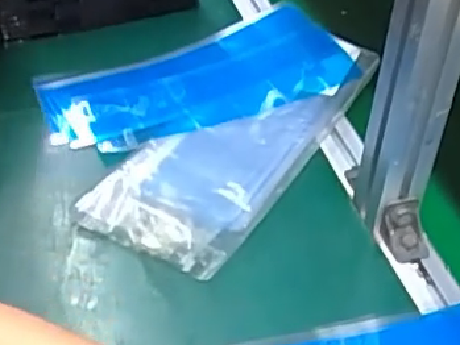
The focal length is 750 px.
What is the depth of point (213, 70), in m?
0.685
